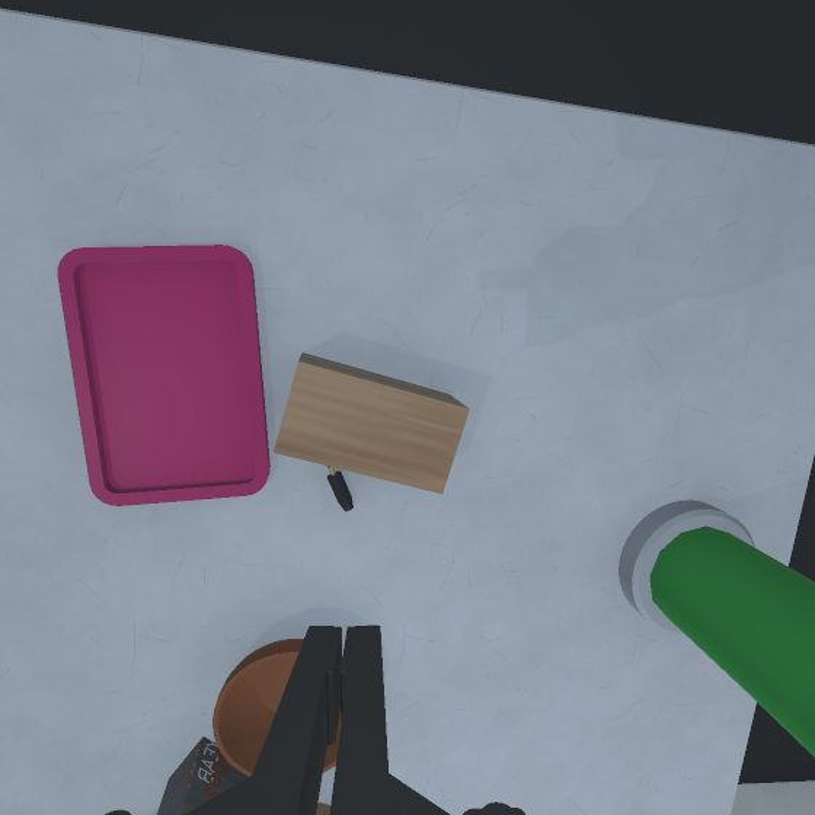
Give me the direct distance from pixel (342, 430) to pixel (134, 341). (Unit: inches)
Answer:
5.0 in.
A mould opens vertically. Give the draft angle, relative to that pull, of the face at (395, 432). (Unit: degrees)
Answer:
90 degrees.
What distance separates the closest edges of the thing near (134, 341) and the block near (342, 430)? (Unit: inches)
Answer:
0.3 in.
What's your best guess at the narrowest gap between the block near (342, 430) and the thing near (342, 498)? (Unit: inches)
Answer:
0.2 in.
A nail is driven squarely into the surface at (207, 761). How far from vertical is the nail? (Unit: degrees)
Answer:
90 degrees.
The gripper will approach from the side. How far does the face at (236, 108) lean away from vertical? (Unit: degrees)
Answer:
90 degrees.
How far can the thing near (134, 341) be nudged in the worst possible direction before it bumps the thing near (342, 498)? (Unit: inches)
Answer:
1.2 in.
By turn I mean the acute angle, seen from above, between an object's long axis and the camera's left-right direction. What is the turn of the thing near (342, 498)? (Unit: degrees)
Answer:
69 degrees.
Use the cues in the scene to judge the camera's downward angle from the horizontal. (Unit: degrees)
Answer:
76 degrees.
